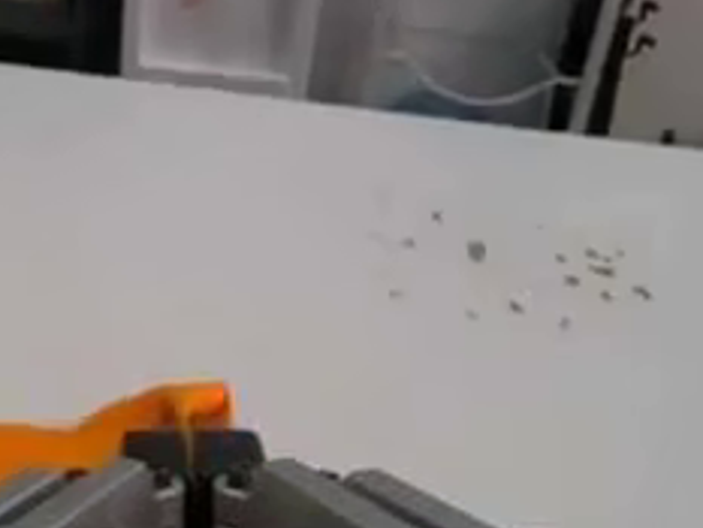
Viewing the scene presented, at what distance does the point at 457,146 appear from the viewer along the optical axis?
22.84 inches

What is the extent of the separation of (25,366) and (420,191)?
9.55 inches

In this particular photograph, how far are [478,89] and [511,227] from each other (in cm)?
148.0

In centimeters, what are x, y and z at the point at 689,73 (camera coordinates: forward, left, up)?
(197.3, -59.9, 35.0)

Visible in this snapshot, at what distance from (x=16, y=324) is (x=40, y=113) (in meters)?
0.197

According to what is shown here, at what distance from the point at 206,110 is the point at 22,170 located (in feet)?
0.429

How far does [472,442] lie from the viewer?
1.194 feet

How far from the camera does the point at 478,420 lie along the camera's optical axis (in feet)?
1.229

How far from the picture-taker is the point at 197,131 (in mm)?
541

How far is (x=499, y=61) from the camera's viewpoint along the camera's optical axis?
6.357 feet

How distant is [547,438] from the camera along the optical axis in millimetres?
374

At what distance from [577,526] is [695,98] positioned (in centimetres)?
178.9

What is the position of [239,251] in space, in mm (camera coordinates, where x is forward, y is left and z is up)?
(444, 51, 5)

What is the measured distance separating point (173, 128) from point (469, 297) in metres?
0.194

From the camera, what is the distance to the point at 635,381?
1.358 ft

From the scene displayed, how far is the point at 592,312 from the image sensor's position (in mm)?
452

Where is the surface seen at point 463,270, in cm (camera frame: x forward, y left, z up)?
(46.2, -4.6, -0.2)

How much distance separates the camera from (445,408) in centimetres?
37.7

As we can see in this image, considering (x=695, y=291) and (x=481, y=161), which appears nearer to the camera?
(x=695, y=291)
